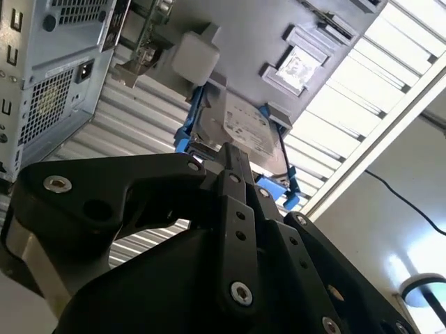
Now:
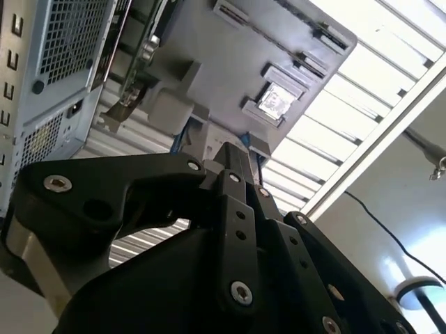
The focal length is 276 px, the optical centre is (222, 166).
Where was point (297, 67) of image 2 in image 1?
[323, 29]
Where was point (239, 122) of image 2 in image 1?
[257, 92]
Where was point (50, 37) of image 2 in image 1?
out of view
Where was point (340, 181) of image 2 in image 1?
[360, 159]
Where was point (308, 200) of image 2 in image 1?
[326, 179]
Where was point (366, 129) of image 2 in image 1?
[392, 100]
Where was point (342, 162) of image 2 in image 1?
[364, 137]
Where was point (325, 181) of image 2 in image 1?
[345, 159]
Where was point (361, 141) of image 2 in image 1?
[385, 114]
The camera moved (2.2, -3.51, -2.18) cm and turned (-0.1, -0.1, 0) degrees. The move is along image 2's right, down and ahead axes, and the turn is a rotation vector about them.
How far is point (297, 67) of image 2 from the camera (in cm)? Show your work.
Match in image 1: (323, 29)
Lens distortion: small
Corrected for the turn = (323, 29) rotated by (0.1, 0.1, 0) degrees = (324, 28)
Parallax in y = 28 - 67 = -39 px
Pixels from centre = 28 - 166 = -138 px
Depth = (focal length × move down - pixels from centre × move ahead) / parallax = (276 × (-3.51) - (-138) × (-2.18)) / (-39) = (-968.76 - 300.84) / (-39) = -1269.6 / (-39) = 32.6 cm
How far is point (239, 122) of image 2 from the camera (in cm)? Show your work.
Match in image 1: (257, 92)
Lens distortion: small
Corrected for the turn = (257, 92) rotated by (0.1, 0.1, 0) degrees = (258, 91)
Parallax in y = 91 - 122 = -31 px
Pixels from centre = 91 - 166 = -75 px
Depth = (focal length × move down - pixels from centre × move ahead) / parallax = (276 × (-3.51) - (-75) × (-2.18)) / (-31) = (-968.76 - 163.5) / (-31) = -1132.26 / (-31) = 36.5 cm
